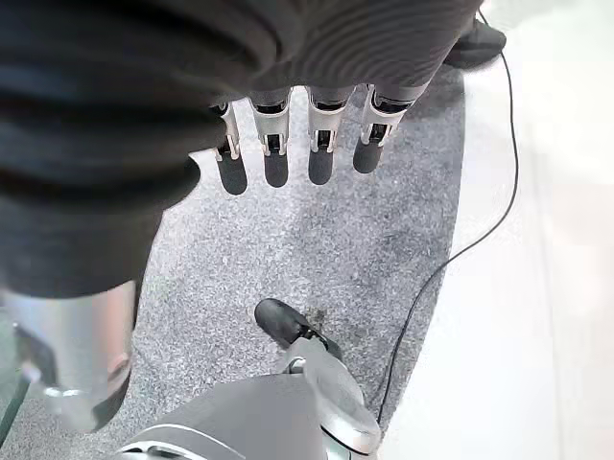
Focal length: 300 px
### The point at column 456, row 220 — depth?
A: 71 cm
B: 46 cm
A

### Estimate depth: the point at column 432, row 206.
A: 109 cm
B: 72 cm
B

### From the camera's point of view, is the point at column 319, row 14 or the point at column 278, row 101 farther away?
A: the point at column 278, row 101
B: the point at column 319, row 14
A

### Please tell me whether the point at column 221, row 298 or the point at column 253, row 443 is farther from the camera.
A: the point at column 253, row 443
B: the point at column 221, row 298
B

